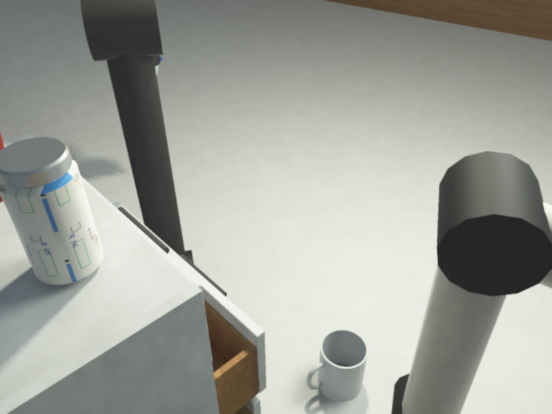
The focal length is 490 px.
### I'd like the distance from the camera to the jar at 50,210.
About 0.391 metres

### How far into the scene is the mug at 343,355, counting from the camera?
About 1.004 metres

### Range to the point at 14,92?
About 2.085 metres

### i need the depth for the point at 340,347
About 0.990 metres

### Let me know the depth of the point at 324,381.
About 0.943 metres

